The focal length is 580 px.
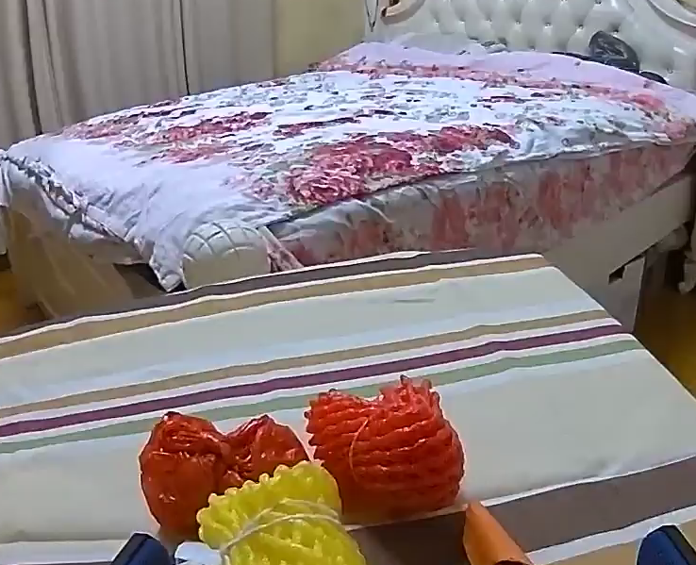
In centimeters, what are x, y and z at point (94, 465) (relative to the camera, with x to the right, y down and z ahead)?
(-13.9, 9.3, 28.1)

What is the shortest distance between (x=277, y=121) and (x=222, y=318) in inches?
33.52

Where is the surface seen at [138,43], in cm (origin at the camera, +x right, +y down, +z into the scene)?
(-107.3, -124.4, 264.6)

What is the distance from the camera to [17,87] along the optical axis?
2.285 meters

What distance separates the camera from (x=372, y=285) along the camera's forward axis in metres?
0.438

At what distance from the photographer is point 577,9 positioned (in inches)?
79.69

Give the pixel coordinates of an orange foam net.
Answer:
(386, 444)

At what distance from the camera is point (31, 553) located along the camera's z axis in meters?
0.226

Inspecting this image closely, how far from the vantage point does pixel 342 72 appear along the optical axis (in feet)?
7.731

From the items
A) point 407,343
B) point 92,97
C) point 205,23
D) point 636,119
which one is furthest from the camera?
point 205,23

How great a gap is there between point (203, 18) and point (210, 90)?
413mm

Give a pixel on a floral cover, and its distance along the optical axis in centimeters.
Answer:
[356, 151], 83.4 centimeters

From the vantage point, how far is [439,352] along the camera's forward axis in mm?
347

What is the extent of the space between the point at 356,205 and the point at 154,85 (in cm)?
248.4

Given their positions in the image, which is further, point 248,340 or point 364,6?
point 364,6

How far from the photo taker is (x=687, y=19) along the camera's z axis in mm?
1714

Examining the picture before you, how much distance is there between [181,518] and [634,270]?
4.873 ft

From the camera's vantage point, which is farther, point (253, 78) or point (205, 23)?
point (253, 78)

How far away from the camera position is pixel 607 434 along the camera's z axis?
0.265 metres
